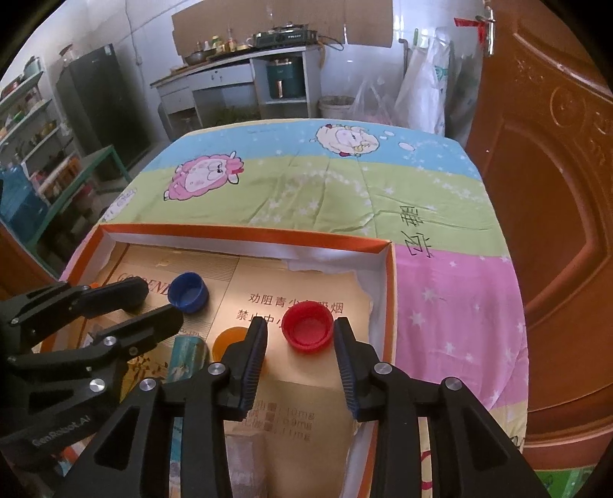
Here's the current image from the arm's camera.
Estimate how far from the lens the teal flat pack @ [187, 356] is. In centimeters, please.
12.2 cm
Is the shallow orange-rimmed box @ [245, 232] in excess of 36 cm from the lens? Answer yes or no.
no
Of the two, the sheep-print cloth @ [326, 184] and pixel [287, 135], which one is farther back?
pixel [287, 135]
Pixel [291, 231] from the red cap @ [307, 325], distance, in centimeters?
6.0 cm
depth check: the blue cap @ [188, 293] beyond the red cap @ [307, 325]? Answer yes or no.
yes
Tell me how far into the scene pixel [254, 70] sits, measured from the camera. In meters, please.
1.060 m
